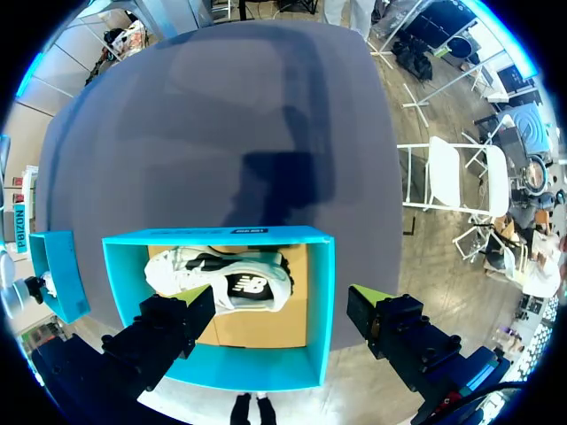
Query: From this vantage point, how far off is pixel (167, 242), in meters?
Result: 0.213 m.
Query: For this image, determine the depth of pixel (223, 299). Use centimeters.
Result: 24.9 cm.
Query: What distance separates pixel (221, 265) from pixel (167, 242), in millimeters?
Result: 97 mm.
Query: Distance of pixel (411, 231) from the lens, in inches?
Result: 47.8 in.
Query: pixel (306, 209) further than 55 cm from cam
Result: No.
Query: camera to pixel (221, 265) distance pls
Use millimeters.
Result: 282 mm.
